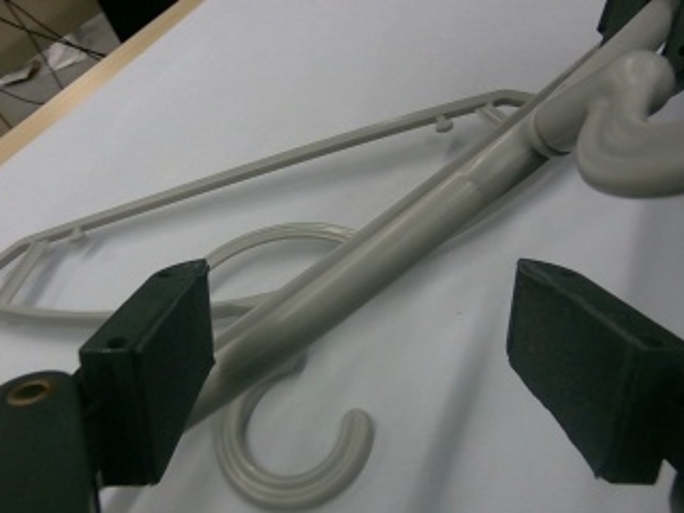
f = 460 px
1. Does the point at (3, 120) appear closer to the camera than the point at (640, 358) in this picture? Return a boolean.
False
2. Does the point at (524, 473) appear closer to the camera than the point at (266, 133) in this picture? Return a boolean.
True
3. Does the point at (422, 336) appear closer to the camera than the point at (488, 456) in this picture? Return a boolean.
False
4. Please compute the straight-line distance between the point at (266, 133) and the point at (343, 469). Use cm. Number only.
23.8
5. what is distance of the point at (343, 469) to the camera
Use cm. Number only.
17.5
